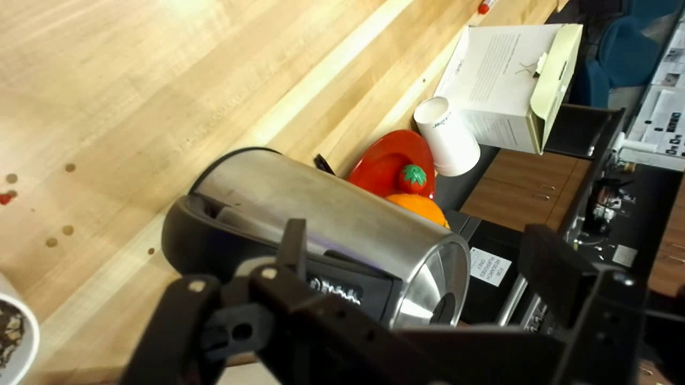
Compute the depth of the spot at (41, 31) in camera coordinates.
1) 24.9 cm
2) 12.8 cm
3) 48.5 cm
1
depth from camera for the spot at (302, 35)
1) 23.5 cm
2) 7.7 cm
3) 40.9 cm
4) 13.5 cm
3
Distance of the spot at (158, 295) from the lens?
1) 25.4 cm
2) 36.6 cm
2
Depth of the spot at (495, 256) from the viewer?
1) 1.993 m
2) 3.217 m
2
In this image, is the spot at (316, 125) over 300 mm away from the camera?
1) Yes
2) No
1
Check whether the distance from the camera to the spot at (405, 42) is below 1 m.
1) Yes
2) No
1
